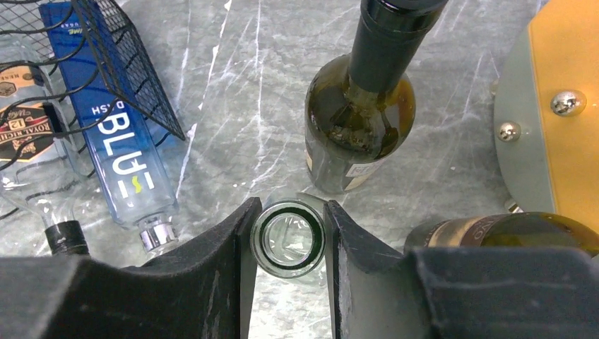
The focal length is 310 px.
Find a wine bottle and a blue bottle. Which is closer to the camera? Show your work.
Wine bottle: pixel (360, 105), depth ≈ 17.7 cm
Blue bottle: pixel (128, 164), depth ≈ 31.0 cm
Compare the depths: 17.7 < 31.0
Answer: wine bottle
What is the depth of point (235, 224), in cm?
10.6
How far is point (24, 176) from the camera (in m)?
0.309
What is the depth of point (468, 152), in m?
0.389
